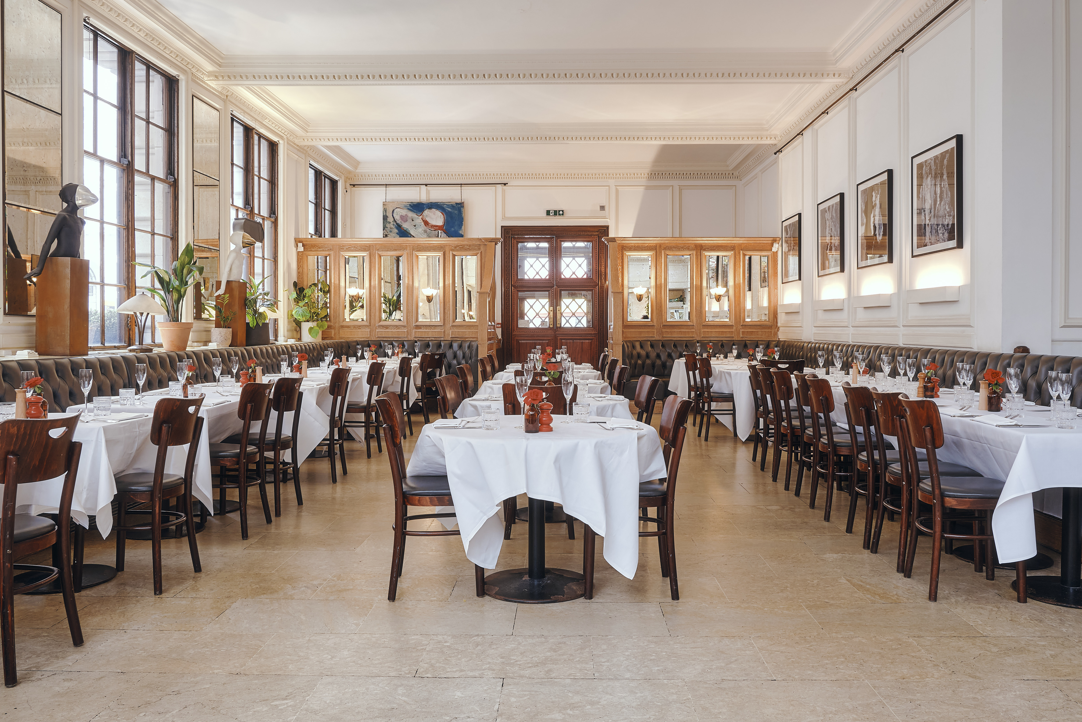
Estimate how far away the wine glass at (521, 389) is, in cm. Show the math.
Edge pixels: (521, 370), (521, 413)
Real size ≈ 19.8 cm
Size in pixels = 413 - 370 = 43 px
Focal length ≈ 810 px
Distance = focal length * real size / size in pixels = 810 * 19.8 / 43 = 373.0 cm
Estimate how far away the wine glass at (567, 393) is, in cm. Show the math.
Edge pixels: (568, 369), (568, 415)
Real size ≈ 22.9 cm
Size in pixels = 415 - 369 = 46 px
Distance = focal length * real size / size in pixels = 810 * 22.9 / 46 = 403.2 cm
